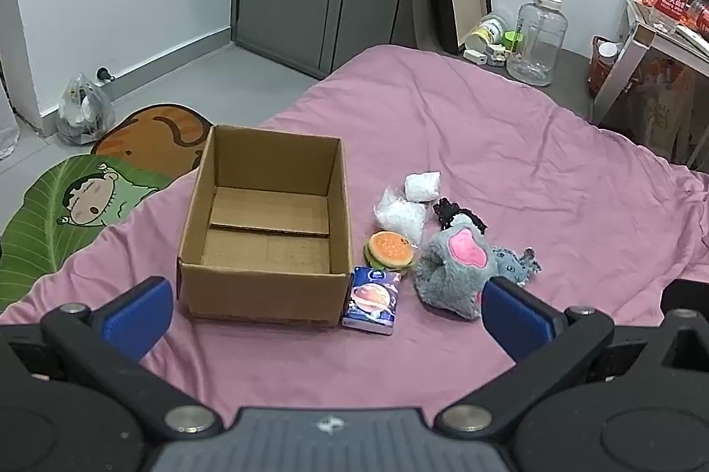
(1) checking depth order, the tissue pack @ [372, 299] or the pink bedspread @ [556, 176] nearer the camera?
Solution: tissue pack
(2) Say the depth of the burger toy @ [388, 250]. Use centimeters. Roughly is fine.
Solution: 51
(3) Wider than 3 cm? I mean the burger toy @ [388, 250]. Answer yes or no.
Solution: yes
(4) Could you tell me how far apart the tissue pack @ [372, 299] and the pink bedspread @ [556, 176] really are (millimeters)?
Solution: 395
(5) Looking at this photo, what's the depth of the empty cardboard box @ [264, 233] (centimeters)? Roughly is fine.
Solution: 54
